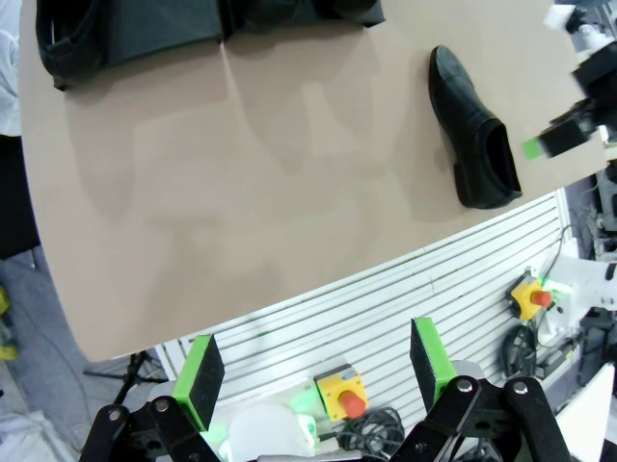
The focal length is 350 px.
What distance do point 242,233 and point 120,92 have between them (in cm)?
25.1

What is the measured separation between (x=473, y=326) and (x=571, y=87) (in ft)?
2.099

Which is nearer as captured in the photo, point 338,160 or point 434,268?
point 338,160

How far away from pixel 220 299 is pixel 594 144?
0.926m

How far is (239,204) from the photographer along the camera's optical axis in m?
0.433

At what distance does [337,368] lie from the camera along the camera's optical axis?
2.060ft

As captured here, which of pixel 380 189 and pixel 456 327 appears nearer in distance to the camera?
pixel 380 189

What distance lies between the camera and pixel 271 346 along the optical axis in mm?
592

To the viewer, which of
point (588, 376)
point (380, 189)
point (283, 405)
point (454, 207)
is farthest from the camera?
point (588, 376)

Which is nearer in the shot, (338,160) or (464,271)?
(338,160)

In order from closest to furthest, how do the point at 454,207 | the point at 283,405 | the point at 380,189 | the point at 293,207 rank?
the point at 293,207
the point at 380,189
the point at 454,207
the point at 283,405

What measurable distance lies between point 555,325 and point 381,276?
1.847ft

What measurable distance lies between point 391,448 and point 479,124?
641 millimetres

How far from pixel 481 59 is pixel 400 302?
0.497 metres

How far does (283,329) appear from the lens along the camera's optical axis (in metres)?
0.597

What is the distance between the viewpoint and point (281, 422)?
0.536m

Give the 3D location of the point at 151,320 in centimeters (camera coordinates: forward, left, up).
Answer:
(40.5, 20.4, -10.5)

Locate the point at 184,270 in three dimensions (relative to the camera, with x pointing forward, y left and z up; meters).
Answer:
(0.416, 0.159, -0.042)

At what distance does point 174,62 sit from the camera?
39.9cm

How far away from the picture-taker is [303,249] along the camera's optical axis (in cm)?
45.8

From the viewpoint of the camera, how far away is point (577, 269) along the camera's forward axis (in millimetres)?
688

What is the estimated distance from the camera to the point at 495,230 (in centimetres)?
72.5

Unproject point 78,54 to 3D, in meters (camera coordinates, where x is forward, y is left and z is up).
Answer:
(0.245, 0.221, 0.173)
